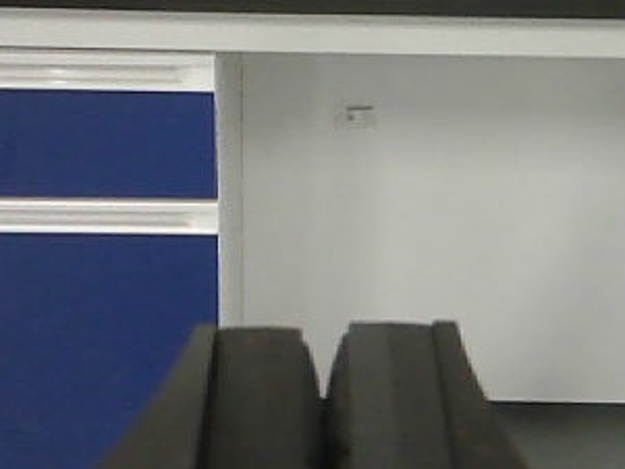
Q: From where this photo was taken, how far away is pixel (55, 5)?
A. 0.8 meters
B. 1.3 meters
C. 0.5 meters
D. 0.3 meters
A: A
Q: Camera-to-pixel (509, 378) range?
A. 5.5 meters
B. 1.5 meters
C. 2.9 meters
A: B
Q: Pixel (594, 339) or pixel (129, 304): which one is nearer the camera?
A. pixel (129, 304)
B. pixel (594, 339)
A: A
